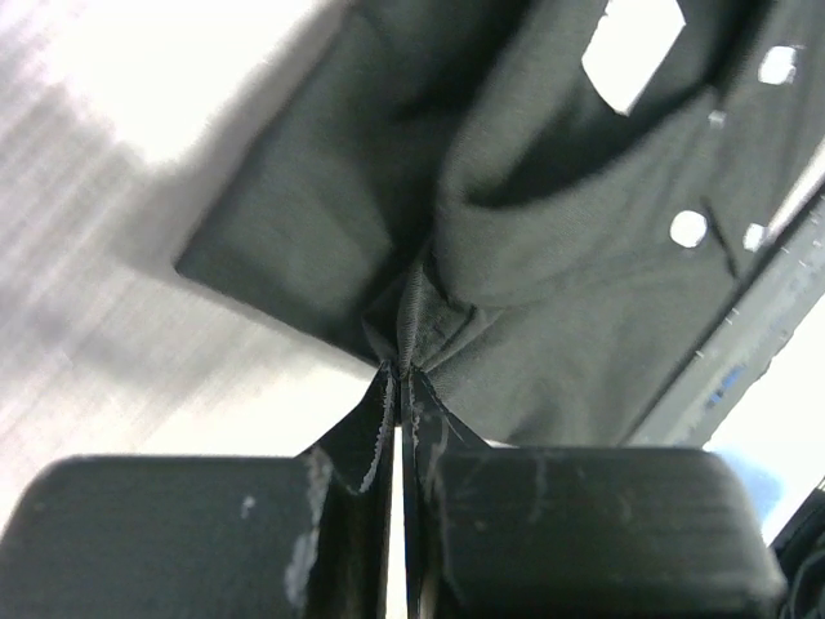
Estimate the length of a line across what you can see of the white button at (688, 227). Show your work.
Physical span: about 1.7 cm
Edges: (683, 245), (694, 212)
Span in the image = sqrt((694 - 683)^2 + (245 - 212)^2) = 35 px
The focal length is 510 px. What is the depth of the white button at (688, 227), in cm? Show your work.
Distance = focal length * physical span / span in the image = 510 * 1.7 / 35 = 24.8 cm
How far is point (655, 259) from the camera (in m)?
0.255
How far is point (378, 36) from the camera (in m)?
0.135
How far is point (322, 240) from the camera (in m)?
0.150
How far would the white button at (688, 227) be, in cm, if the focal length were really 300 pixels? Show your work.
Distance = focal length * physical span / span in the image = 300 * 1.7 / 35 = 14.6 cm
